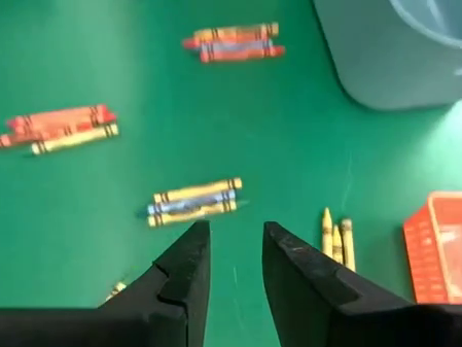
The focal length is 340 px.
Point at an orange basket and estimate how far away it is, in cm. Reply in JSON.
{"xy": [458, 230], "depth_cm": 30.8}
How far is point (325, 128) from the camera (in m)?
0.34
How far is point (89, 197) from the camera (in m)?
0.30
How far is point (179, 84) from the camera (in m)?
0.34
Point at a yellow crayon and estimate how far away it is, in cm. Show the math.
Position in the image: (108, 130)
Endpoints: (32, 150), (117, 128)
Span in the image = √((117 - 32)² + (150 - 128)²) = 88 px
True span ≈ 7.8 cm
Depth = focal length × true span / span in the image = 340 × 7.8 / 88 = 30.1 cm
